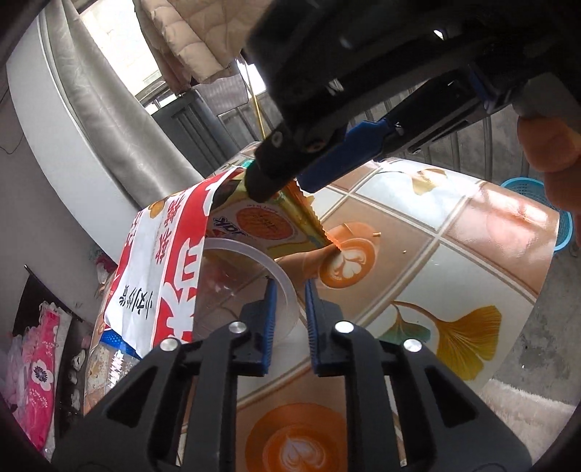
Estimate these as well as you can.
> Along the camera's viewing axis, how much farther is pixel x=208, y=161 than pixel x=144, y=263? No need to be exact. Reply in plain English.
Taking pixel x=144, y=263 as the reference, pixel x=208, y=161 is farther away by 0.85 meters.
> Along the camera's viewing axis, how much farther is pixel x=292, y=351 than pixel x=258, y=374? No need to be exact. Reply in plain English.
Taking pixel x=258, y=374 as the reference, pixel x=292, y=351 is farther away by 0.06 meters.
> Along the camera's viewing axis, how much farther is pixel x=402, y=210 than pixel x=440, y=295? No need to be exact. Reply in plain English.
Taking pixel x=440, y=295 as the reference, pixel x=402, y=210 is farther away by 0.06 meters.
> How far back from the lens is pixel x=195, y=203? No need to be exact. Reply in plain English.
Measured from the camera, pixel x=195, y=203 is 0.12 meters away.
